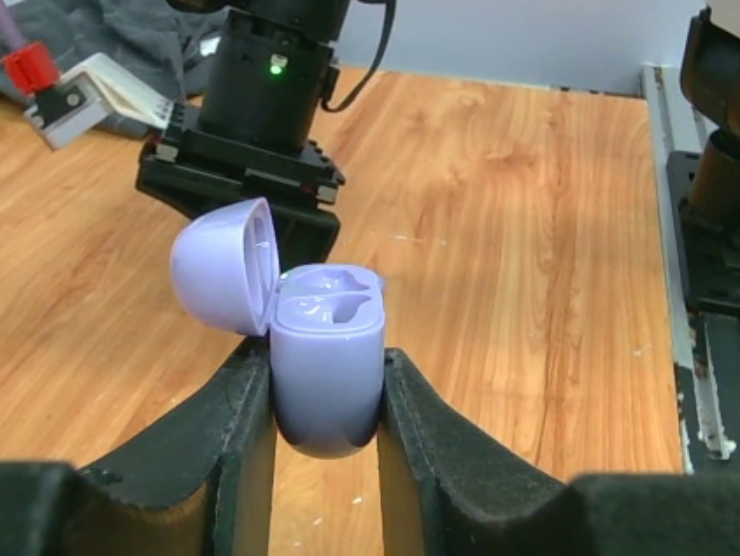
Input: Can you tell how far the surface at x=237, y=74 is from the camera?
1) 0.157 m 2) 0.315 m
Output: 2
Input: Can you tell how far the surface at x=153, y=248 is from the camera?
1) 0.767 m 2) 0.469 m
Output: 2
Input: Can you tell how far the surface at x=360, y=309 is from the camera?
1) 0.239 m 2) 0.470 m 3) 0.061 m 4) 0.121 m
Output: 4
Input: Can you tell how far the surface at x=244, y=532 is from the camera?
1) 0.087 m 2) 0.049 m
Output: 1
